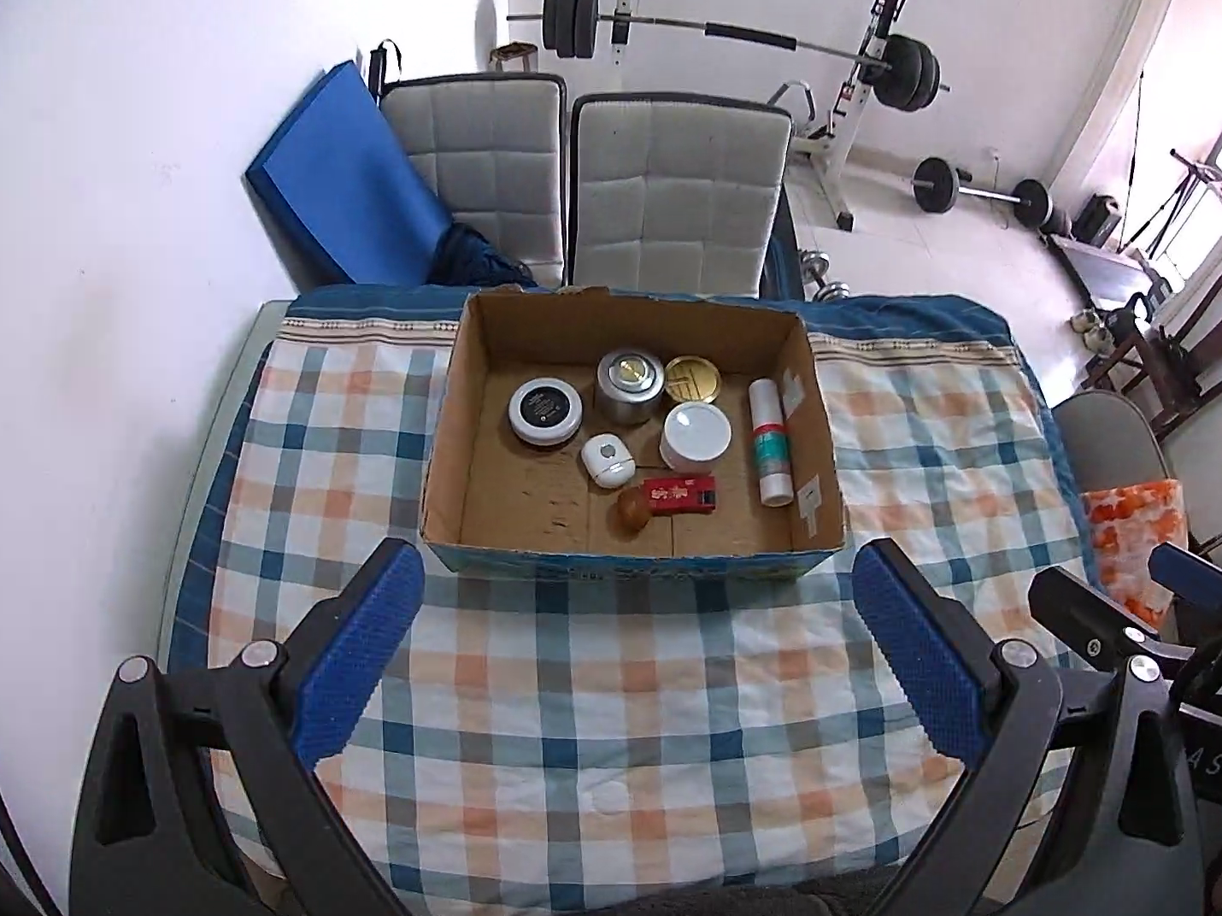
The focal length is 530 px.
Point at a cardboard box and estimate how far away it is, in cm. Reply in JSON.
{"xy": [453, 457], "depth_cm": 44.4}
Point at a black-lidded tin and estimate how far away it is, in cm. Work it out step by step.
Pixel: (544, 410)
Opposite edges: (507, 413), (583, 413)
Size in the image = 583 − 507 = 76 px
True size ≈ 7.6 cm
Depth = focal length × true size ÷ size in the image = 530 × 7.6 ÷ 76 = 53.0 cm
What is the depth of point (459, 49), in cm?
130.5
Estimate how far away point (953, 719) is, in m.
0.064
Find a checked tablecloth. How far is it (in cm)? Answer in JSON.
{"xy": [632, 705], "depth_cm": 39.4}
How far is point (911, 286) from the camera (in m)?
1.828
